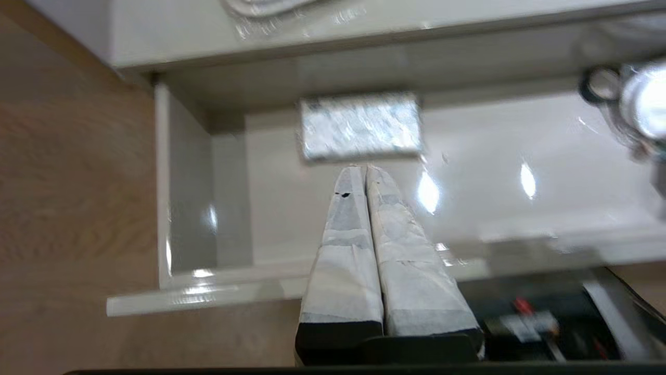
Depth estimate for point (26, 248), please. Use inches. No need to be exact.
42 in

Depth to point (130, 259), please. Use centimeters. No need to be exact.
101 cm

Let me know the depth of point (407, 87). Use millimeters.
570 mm

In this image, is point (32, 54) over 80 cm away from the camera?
Yes

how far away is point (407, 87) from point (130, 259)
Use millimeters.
941 mm

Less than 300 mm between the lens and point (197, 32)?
No

